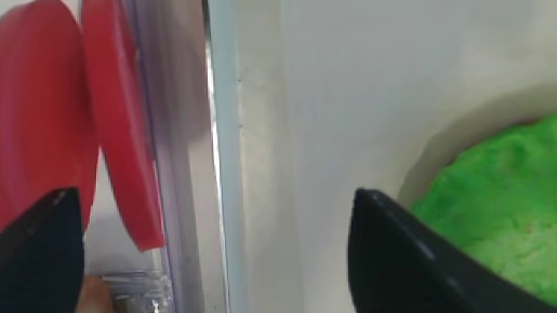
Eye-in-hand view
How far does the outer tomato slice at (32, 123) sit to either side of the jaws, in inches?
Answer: 1.9 in left.
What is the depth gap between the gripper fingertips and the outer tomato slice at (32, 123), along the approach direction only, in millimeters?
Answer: Around 23 mm.
